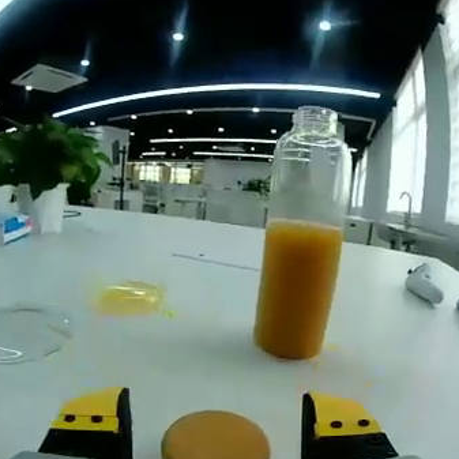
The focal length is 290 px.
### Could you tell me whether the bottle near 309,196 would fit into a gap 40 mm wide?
Nope

